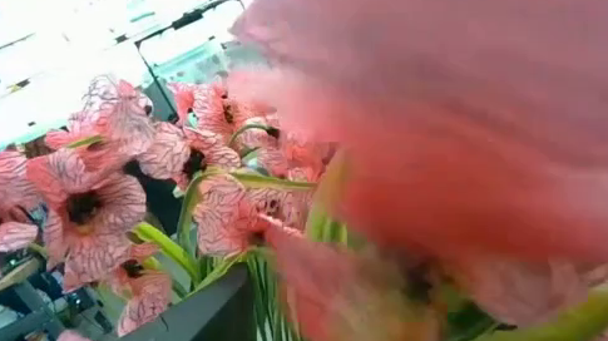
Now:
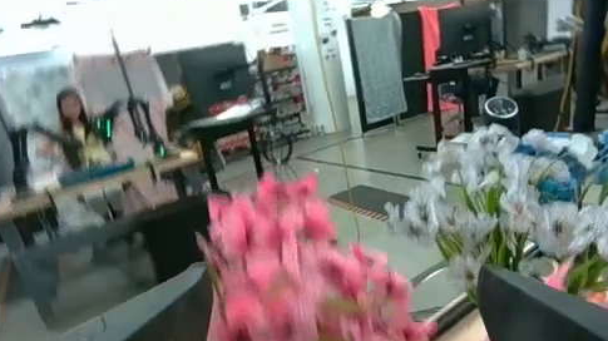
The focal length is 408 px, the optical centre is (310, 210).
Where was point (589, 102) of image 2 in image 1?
out of view
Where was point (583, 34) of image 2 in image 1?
out of view
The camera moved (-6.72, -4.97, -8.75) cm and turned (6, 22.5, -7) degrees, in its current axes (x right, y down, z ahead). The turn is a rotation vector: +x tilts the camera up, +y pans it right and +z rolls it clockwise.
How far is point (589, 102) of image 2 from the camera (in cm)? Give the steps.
Match in image 1: out of view, so can't triangulate
Depth by eye ≈ 100.8 cm
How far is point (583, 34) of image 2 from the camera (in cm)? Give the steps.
Match in image 1: out of view, so can't triangulate
Depth by eye ≈ 96.6 cm
